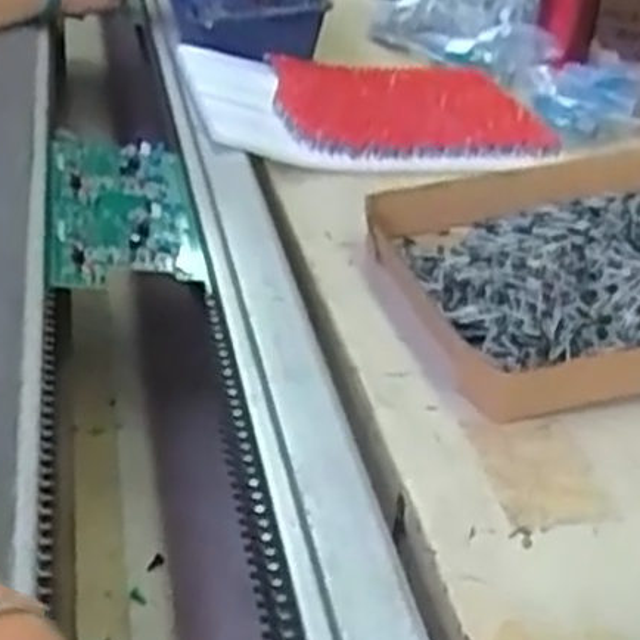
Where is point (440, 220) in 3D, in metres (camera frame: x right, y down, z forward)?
(0.087, -0.071, 0.767)

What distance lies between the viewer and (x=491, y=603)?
1.498 ft

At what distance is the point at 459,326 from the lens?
2.076 feet

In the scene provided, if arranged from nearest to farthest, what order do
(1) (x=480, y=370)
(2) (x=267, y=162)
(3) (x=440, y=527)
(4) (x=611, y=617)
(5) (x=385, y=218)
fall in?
(4) (x=611, y=617)
(3) (x=440, y=527)
(1) (x=480, y=370)
(5) (x=385, y=218)
(2) (x=267, y=162)

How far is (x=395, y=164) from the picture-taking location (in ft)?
2.96

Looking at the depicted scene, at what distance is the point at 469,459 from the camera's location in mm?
551

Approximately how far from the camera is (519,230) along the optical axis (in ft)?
2.39

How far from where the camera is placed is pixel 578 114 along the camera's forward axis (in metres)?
0.99

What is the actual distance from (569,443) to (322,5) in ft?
2.15

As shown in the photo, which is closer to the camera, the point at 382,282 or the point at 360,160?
the point at 382,282

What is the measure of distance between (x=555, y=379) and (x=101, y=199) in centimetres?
35.2

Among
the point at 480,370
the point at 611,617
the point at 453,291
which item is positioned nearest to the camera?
the point at 611,617

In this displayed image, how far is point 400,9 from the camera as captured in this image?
1274 mm

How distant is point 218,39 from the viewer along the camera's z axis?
3.613 ft

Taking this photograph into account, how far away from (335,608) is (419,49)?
898 millimetres

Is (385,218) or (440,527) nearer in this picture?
(440,527)

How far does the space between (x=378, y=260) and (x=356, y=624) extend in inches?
14.48

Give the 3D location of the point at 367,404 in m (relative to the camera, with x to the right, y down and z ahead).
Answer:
(0.027, 0.048, 0.594)

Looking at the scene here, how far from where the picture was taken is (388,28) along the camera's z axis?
126.6 centimetres

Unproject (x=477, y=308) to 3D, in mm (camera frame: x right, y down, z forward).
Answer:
(95, -7, 639)

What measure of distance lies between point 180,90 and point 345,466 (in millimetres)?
530

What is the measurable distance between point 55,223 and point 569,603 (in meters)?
0.42

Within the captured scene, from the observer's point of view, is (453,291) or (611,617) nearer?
(611,617)
